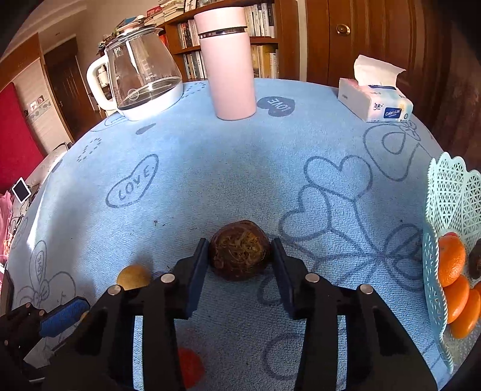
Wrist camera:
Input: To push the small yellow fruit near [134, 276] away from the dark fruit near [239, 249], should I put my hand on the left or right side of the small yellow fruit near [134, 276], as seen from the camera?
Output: Right
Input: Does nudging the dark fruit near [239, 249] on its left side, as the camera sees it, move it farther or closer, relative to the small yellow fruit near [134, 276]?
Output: Farther
